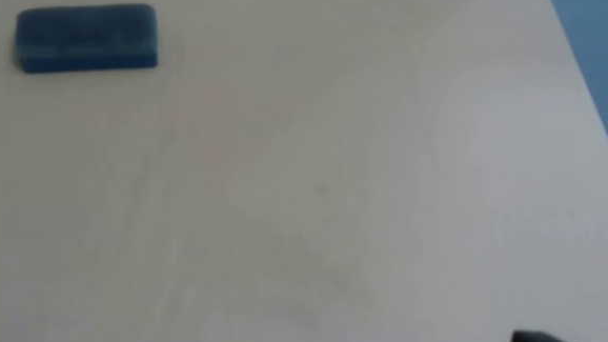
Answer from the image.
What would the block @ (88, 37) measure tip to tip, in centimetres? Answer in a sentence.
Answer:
In real life, the block @ (88, 37) is about 11.0 cm long.
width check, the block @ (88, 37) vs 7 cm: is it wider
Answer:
no
